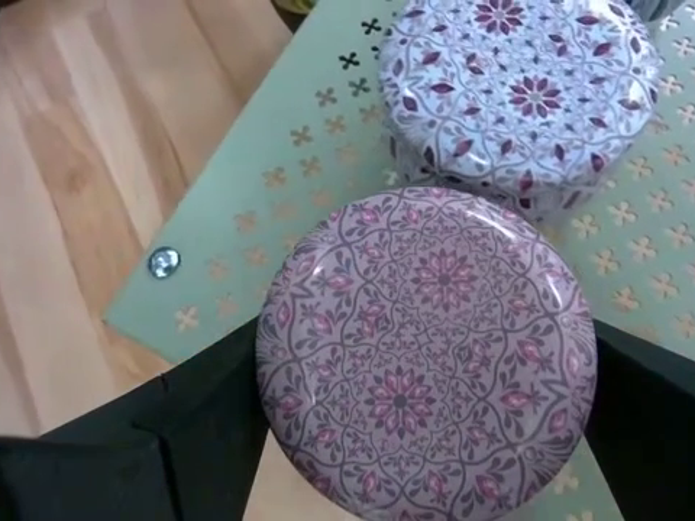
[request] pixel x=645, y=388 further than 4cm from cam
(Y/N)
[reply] Y
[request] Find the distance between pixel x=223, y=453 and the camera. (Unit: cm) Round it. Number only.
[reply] 8
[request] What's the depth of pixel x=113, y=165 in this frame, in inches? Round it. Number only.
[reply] 13
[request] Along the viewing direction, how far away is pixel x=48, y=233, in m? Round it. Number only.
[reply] 0.31
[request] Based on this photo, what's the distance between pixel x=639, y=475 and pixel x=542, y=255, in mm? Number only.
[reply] 41
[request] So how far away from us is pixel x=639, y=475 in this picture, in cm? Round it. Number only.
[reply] 8
